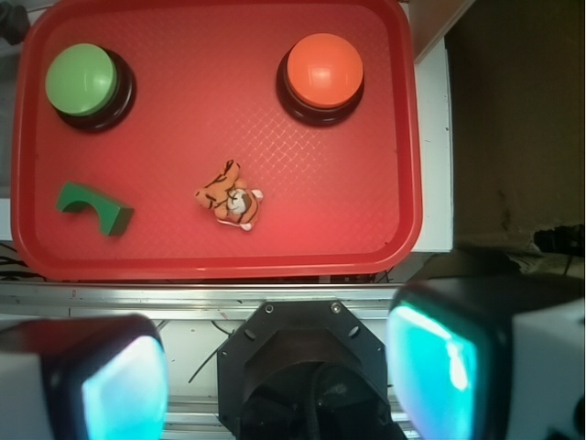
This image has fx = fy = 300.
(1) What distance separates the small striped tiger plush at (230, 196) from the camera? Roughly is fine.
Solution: 0.26 m
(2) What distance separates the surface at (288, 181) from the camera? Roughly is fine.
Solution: 0.29 m
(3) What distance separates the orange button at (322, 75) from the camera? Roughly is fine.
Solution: 0.26 m
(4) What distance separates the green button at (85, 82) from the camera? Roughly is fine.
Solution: 0.26 m
